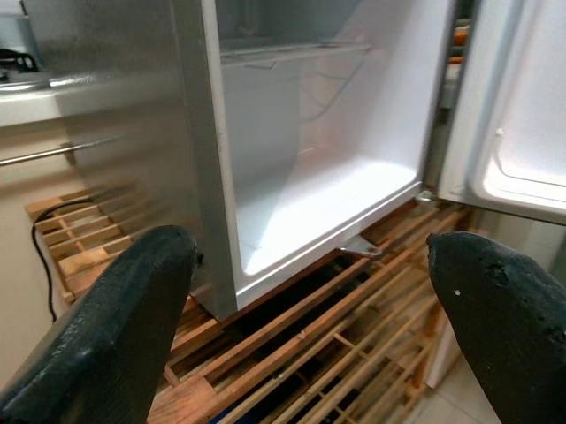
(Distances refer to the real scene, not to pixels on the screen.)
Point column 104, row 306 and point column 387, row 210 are forty-eight centimetres apart.
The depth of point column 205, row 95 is twenty-five centimetres.
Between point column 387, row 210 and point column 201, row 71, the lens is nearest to point column 201, row 71.
